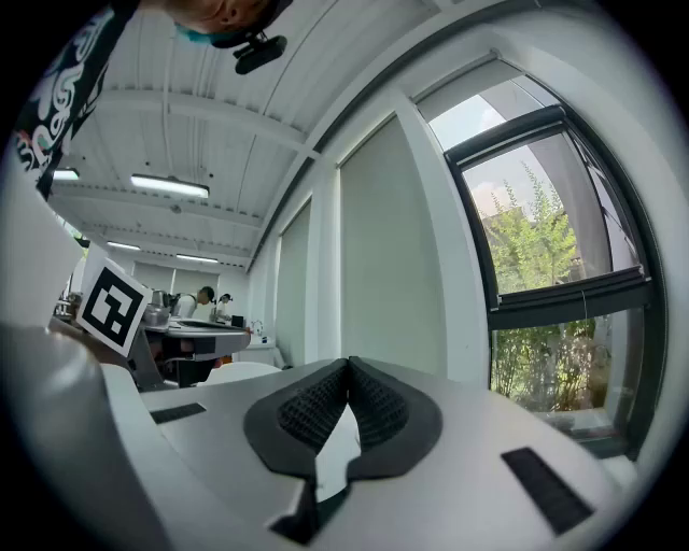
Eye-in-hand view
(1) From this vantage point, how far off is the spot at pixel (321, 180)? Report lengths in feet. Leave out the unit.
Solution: 4.9
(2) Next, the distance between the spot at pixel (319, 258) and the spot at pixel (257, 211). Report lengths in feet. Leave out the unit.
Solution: 8.4
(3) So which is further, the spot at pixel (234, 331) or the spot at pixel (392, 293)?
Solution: spot at pixel (392, 293)
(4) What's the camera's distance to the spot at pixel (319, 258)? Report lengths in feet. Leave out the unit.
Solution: 4.1
